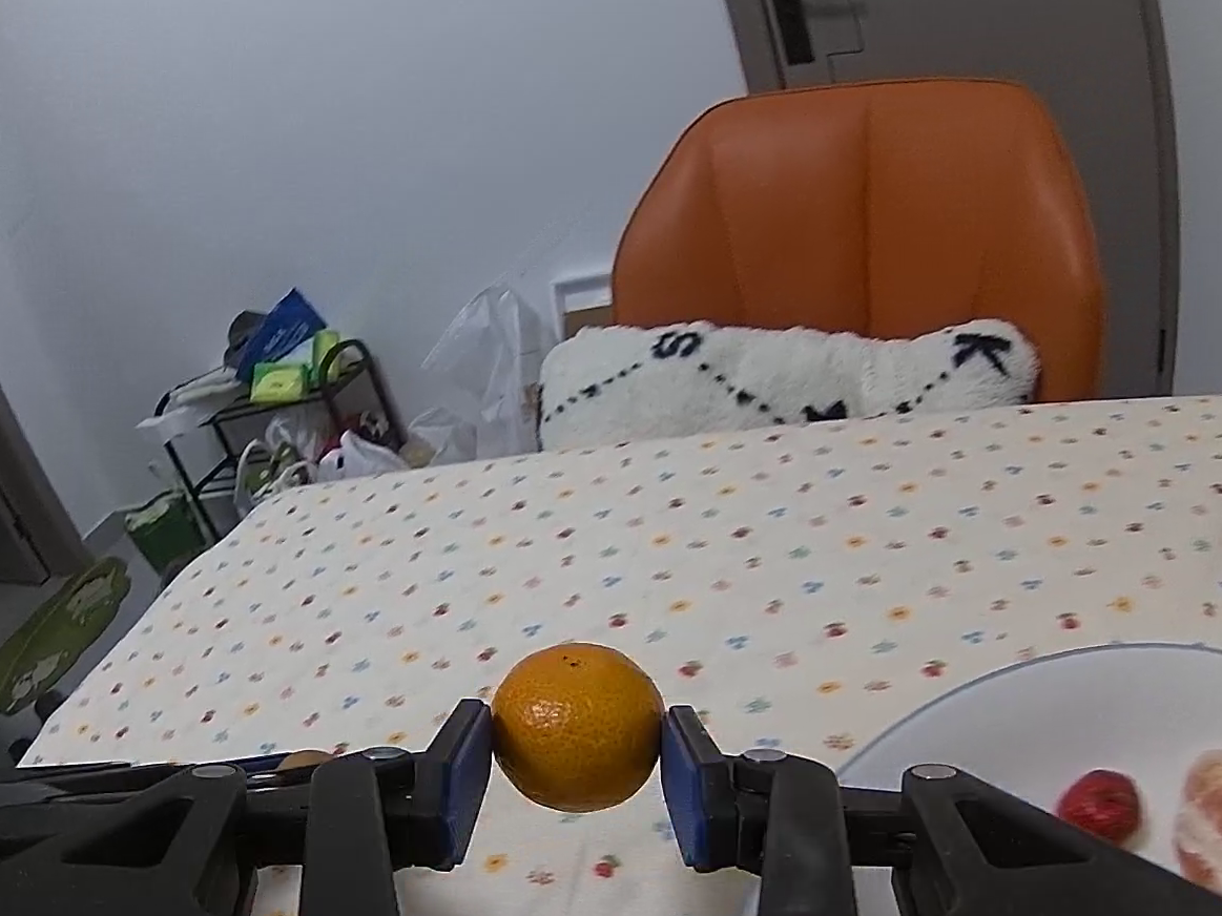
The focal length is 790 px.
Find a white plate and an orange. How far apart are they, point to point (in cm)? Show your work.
White plate: at (1133, 708), depth ~ 17.6 cm
Orange: at (578, 717), depth ~ 13.4 cm
Gap across the image ~ 15.5 cm
Depth gap = 17.6 - 13.4 = 4.2 cm
Straight-line distance = sqrt(gap across the image**2 + depth gap**2) = sqrt(15.5**2 + 4.2**2) = 16.1 cm
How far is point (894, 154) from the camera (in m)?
0.604
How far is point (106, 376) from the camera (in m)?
2.163
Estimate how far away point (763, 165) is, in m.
0.678
